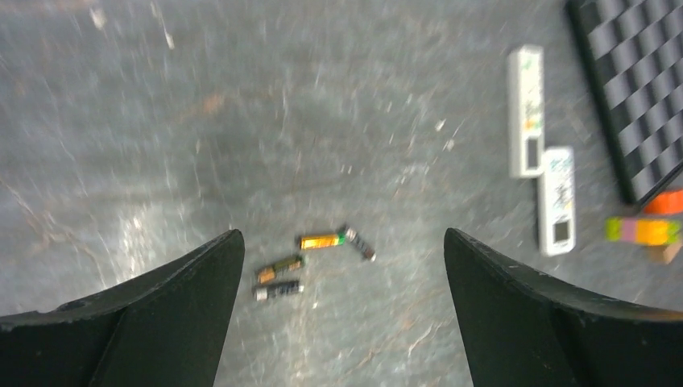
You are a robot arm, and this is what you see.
- If we only count the gripper's forward direction, how far is the dark battery located at (274, 290) from the fingertips?
Options: 9.8 centimetres | 4.9 centimetres
- 4.9 centimetres
- How far do I need to slide sideways to line up with the white remote located at (556, 181)?
Options: right 25.8 centimetres | left 25.8 centimetres
- right 25.8 centimetres
- What's the distance from my viewpoint to the white remote located at (556, 181)?
Options: 42.2 centimetres | 76.7 centimetres | 23.2 centimetres | 12.8 centimetres
- 42.2 centimetres
